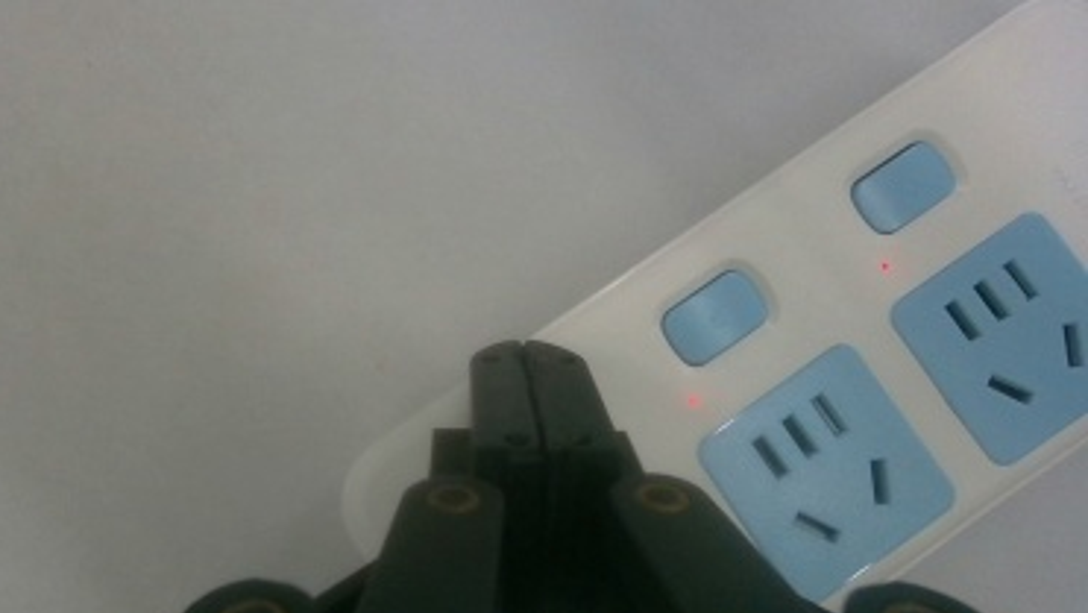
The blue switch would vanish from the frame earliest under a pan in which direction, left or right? left
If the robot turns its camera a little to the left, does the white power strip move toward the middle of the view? no
